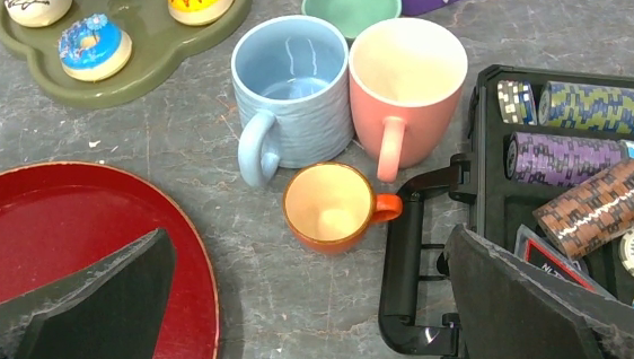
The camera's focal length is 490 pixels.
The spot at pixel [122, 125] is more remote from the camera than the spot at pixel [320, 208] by 115 mm.
